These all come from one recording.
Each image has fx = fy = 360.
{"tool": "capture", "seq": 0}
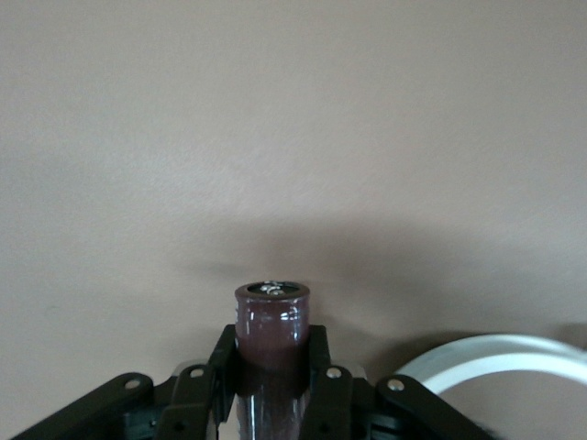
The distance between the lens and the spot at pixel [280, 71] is 18.3 centimeters.
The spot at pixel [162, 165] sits 18.6 centimeters from the camera.
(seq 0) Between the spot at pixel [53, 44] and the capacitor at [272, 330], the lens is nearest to the capacitor at [272, 330].
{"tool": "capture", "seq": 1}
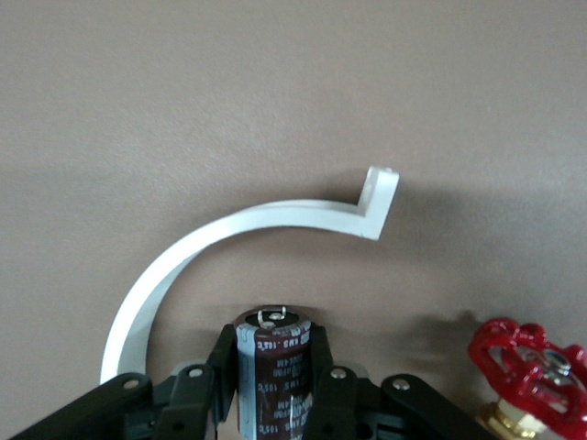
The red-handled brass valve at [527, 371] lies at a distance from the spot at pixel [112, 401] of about 13.0 centimeters.
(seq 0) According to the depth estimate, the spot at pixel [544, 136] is 17.8 centimeters from the camera.
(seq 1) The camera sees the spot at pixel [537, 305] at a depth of 15.3 centimeters.
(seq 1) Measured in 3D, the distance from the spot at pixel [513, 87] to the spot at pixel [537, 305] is 9.4 centimeters.
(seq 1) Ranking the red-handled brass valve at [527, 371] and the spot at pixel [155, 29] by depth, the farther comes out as the spot at pixel [155, 29].
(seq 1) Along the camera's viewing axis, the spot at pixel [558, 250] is 15.1 centimeters out.
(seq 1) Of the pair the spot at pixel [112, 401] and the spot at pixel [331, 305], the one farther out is the spot at pixel [331, 305].
